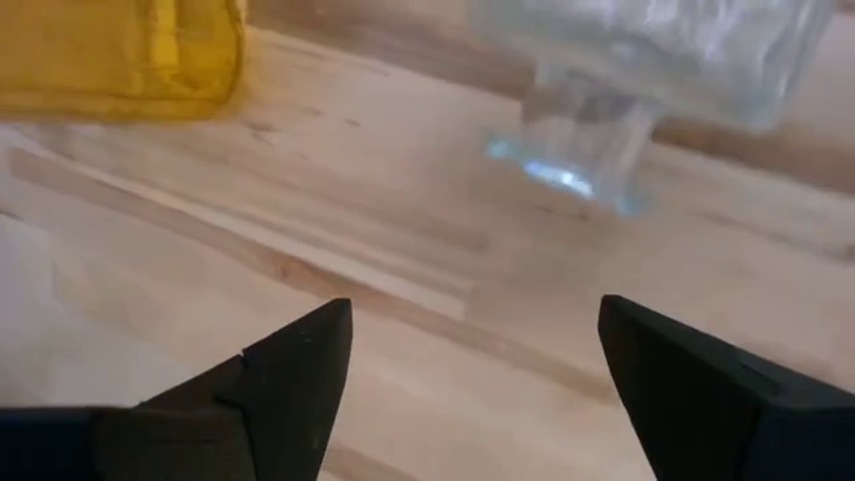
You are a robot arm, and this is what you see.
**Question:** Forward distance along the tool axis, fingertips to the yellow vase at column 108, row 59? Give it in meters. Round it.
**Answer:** Roughly 0.04 meters

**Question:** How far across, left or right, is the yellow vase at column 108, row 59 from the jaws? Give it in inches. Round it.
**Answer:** Left: 4 inches

